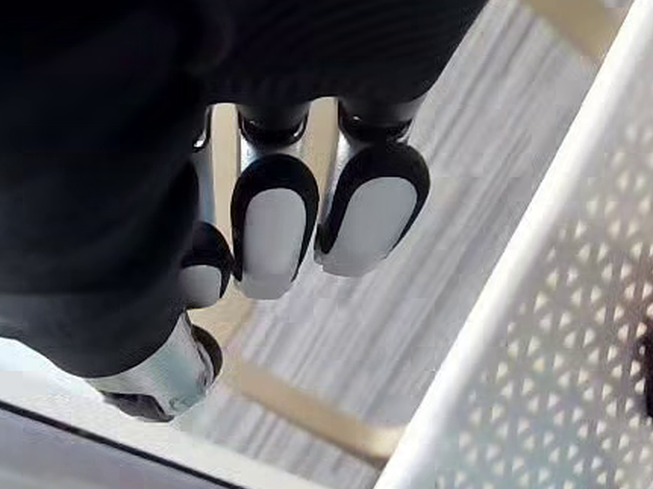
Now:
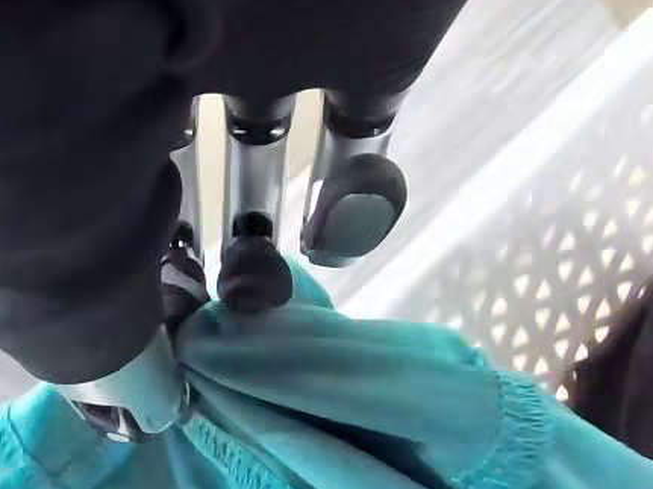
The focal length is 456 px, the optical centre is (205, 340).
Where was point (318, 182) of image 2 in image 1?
moved
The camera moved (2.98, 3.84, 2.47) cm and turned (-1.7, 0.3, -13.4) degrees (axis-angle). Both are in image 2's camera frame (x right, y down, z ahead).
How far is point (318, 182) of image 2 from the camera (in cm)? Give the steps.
In image 1: it moved, so can't triangulate
Estimated depth ≈ 10.9 cm
